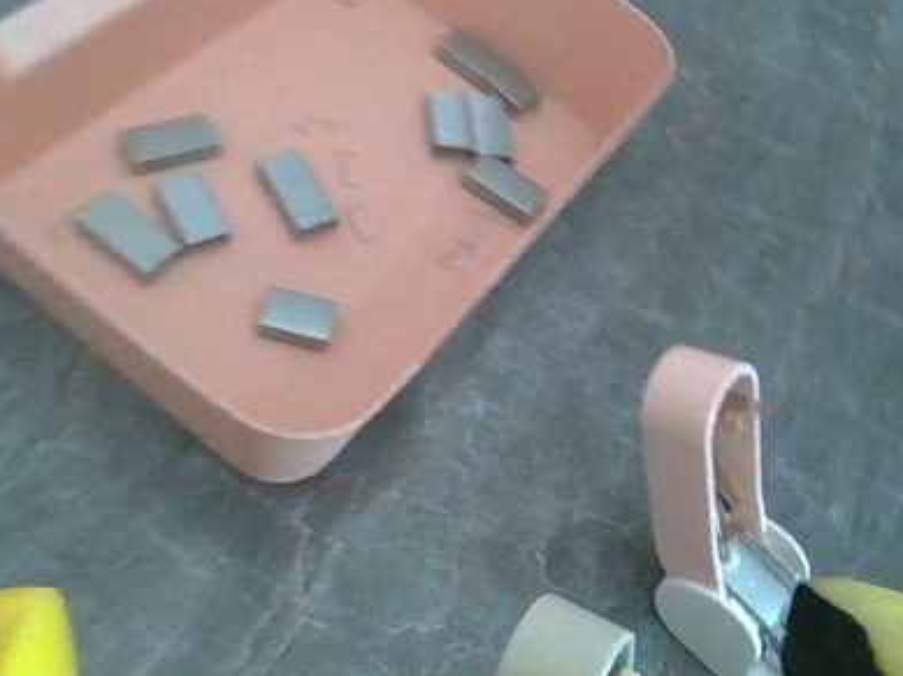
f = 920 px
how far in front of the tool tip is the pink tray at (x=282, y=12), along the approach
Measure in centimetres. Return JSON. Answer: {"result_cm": 24.3}
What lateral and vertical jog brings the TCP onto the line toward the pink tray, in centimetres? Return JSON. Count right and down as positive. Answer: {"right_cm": -4.9, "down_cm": -2.4}
